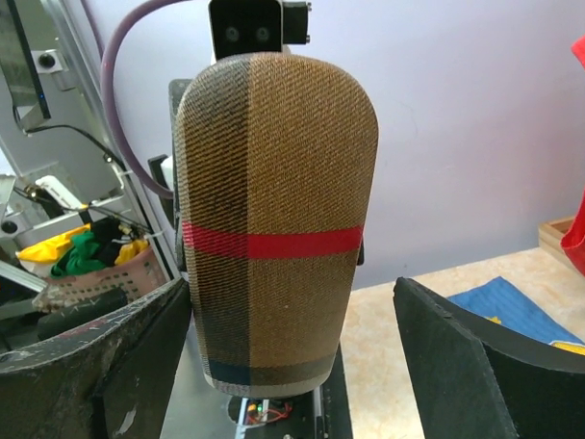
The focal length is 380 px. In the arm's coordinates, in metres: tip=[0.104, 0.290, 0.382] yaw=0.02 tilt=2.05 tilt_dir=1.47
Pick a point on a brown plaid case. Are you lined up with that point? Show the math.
Brown plaid case: at (276, 129)
Where the gripper would land if lowered straight down: (312, 347)
Offset right in the picture ≈ 0.010 m, after correcting for the viewing angle (in raw pixels, the point is left of the landing spot)
Offset up in the picture ≈ -0.024 m, after correcting for the viewing angle (in raw pixels, the point is above the landing spot)
Picture right, in the arm's axes = (cos(yaw), sin(yaw)) = (cos(0.02), sin(0.02)) = (1.000, 0.020)
Picture up, in the arm's axes = (-sin(yaw), cos(yaw)) = (-0.020, 1.000)
Move = offset right · picture right + offset up · picture up = 0.010 · (1.000, 0.020) + (-0.024) · (-0.020, 1.000) = (0.010, -0.024) m
Target = tip + move = (0.104, 0.290) + (0.010, -0.024) = (0.114, 0.266) m
Distance to move = √(0.010² + (-0.024)²) = 0.026 m
Lined up (within 0.02 m)? 0.026 ≥ 0.02, so no
